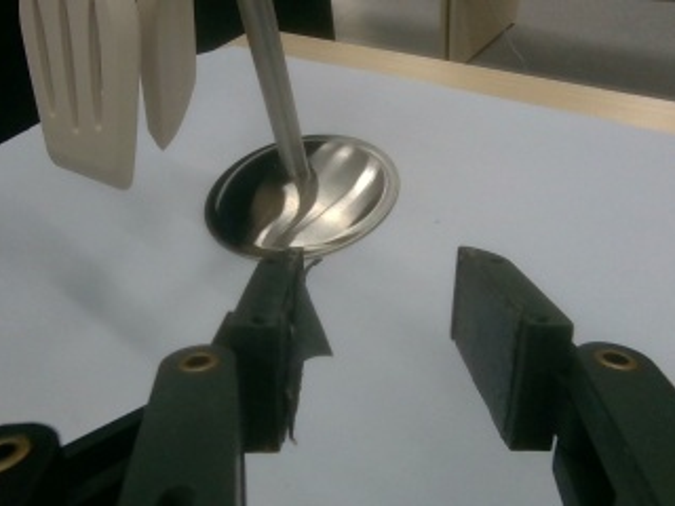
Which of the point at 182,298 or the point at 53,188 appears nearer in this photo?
the point at 182,298

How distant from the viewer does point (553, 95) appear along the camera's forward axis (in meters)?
0.433

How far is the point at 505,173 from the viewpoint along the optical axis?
337 mm

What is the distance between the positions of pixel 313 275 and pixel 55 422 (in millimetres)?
161

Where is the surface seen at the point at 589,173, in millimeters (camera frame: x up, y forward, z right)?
(56, 325, 180)

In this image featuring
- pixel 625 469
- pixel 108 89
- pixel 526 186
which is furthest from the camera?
pixel 526 186

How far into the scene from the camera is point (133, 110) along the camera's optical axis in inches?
7.66

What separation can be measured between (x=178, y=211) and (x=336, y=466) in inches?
8.84

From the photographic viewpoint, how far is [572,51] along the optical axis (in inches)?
72.47

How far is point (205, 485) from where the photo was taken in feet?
0.147

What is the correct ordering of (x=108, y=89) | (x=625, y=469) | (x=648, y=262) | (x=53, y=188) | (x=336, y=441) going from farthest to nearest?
(x=53, y=188)
(x=648, y=262)
(x=336, y=441)
(x=108, y=89)
(x=625, y=469)

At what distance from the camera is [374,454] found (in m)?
0.211

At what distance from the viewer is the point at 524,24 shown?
207.5 cm

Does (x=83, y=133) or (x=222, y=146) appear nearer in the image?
(x=83, y=133)

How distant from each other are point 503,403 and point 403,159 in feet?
1.007

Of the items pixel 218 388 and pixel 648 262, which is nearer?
pixel 218 388

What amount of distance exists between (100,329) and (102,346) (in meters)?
0.013

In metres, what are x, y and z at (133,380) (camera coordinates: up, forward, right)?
(-0.071, 0.253, -0.112)

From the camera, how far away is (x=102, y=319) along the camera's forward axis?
0.285 metres

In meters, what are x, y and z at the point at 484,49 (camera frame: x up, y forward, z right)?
(0.872, 1.954, 0.628)

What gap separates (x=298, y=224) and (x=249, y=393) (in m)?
0.245

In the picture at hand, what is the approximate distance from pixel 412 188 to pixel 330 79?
0.652ft

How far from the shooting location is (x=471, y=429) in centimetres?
21.3
